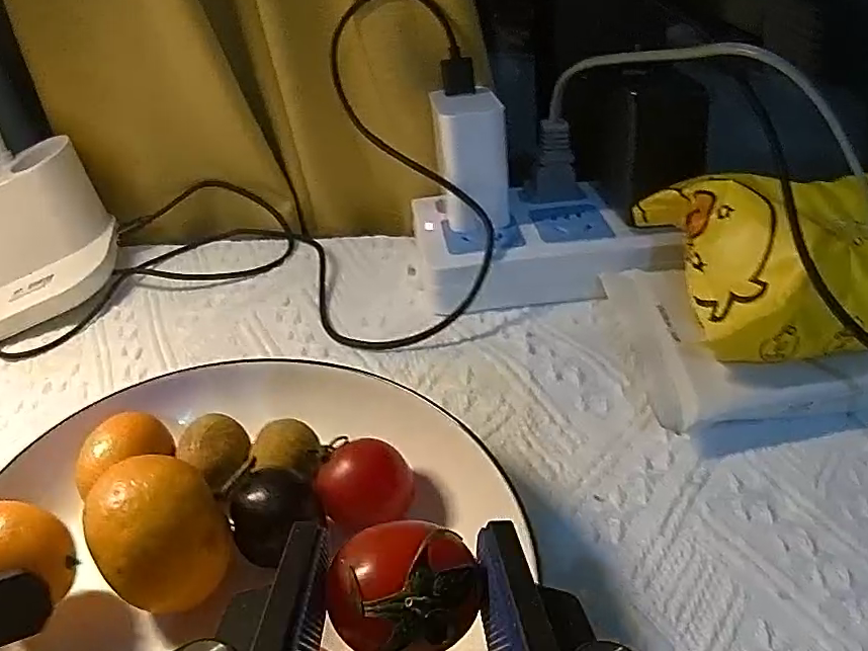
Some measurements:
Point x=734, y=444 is 0.0 centimetres above the table.
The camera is 15.8 centimetres above the table.
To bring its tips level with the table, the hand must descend 4.7 centimetres.
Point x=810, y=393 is 1.8 centimetres above the table.
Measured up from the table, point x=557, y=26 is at 10.2 centimetres.
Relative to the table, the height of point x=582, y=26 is 10.2 centimetres.
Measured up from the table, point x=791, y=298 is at 5.1 centimetres.
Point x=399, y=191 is 2.5 centimetres above the table.
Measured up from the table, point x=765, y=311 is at 4.4 centimetres.
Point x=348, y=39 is 11.0 centimetres above the table.
